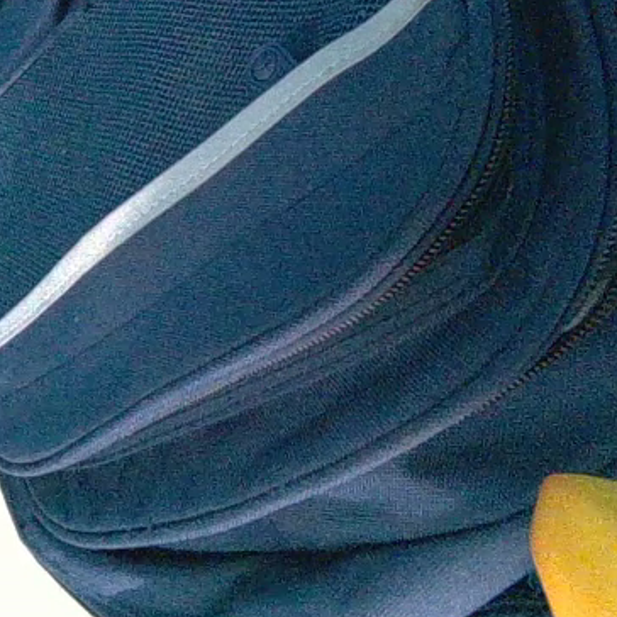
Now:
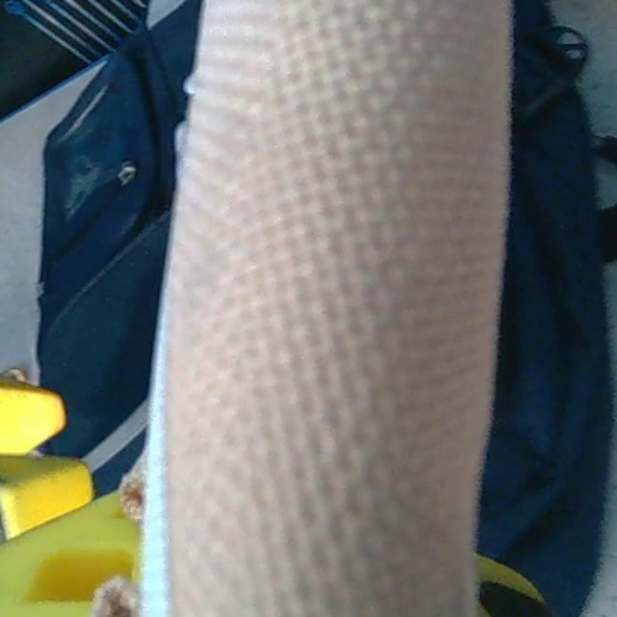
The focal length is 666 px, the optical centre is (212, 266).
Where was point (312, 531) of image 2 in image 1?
moved
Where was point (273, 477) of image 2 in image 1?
moved
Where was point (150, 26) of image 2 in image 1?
out of view
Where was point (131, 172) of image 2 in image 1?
out of view
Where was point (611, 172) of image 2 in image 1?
out of view
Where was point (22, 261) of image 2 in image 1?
out of view
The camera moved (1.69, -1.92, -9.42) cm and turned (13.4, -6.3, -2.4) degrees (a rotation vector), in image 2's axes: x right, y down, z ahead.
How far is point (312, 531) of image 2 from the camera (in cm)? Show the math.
Same point in image 1: it moved, so can't triangulate
Estimated depth ≈ 4.4 cm
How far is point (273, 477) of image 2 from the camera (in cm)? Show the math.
Same point in image 1: it moved, so can't triangulate
Estimated depth ≈ 4.6 cm
